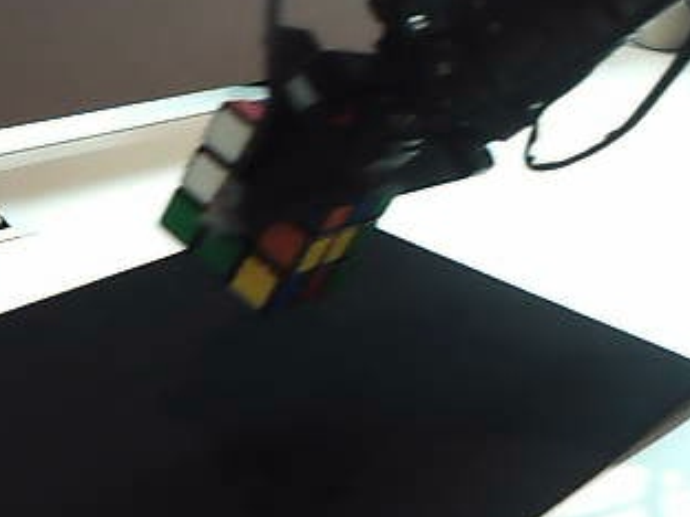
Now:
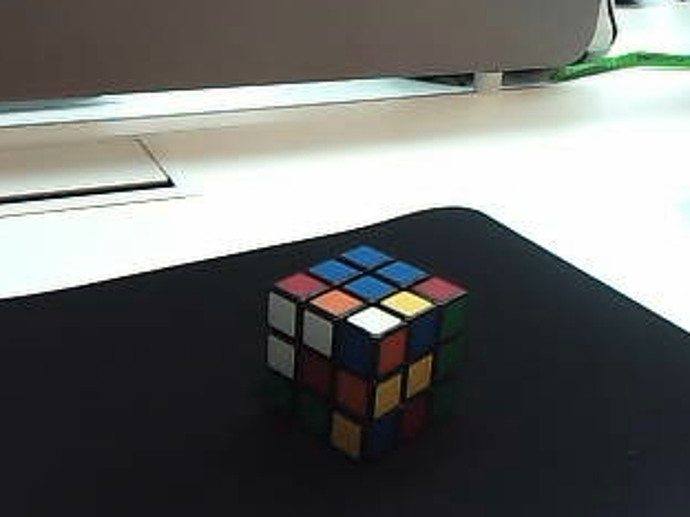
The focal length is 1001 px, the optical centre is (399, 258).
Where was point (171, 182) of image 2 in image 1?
[6, 223]
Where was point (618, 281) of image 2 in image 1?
[468, 257]
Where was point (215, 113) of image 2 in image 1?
[49, 147]
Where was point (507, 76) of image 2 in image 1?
hidden
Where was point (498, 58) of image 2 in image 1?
hidden
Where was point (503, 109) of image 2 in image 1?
hidden
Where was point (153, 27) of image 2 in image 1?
out of view
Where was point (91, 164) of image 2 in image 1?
out of view
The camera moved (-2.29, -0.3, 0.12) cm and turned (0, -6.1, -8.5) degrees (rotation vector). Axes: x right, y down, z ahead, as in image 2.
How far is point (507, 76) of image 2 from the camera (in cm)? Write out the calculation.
In image 1: hidden, so can't triangulate
Depth by eye ≈ 89.7 cm
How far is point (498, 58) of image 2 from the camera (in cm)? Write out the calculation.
In image 1: hidden, so can't triangulate
Depth by eye ≈ 85.4 cm
